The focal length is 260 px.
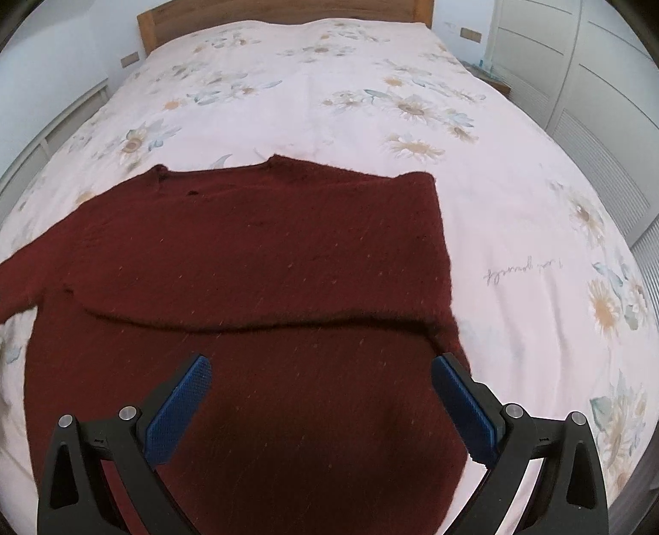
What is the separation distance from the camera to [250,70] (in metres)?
0.601

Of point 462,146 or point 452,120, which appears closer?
point 462,146

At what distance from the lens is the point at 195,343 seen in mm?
179

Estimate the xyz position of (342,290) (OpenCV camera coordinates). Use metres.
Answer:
(0.010, 0.017, 0.196)

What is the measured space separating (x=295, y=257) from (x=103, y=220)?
272mm

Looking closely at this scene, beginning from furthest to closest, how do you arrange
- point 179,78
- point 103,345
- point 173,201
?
point 179,78, point 173,201, point 103,345

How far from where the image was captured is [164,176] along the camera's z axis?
0.934 feet

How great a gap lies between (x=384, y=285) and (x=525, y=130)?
0.606 m

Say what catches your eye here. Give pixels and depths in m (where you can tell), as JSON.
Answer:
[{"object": "wooden headboard", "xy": [285, 11]}, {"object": "bed", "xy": [520, 208], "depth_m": 0.277}, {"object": "dark red knitted sweater", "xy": [252, 259], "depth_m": 0.211}]

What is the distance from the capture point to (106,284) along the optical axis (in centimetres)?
19.4

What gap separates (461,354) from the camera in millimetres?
173

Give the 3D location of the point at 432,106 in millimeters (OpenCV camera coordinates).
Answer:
(212, -331, 435)

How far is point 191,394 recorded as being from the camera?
3.28 inches

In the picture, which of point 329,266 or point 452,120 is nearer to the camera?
point 329,266

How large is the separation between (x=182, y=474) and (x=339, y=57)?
3.302ft

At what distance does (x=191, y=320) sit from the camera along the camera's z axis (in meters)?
0.182

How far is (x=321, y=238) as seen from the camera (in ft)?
0.723

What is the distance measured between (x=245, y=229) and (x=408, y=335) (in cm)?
16.5
